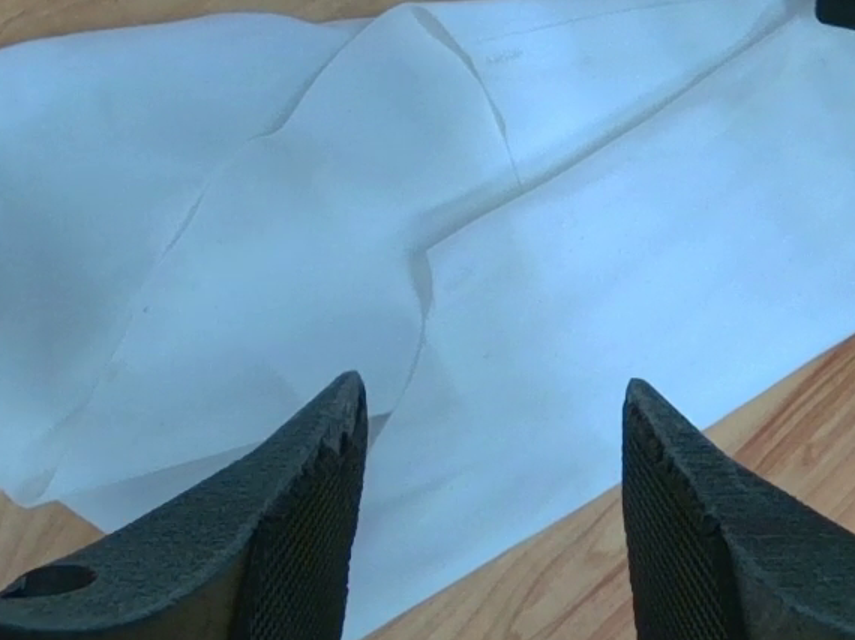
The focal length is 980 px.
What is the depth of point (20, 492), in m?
0.162
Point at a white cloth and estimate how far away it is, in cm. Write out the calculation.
Location: (513, 200)
Endpoints: (405, 6), (482, 562)
Apparent span = sqrt((482 - 405)^2 + (562 - 6)^2) = 561 px
Real span: about 11.2 cm
Depth = focal length * real span / apparent span = 980 * 11.2 / 561 = 19.6 cm
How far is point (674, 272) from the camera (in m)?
0.216
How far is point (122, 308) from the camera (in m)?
0.168
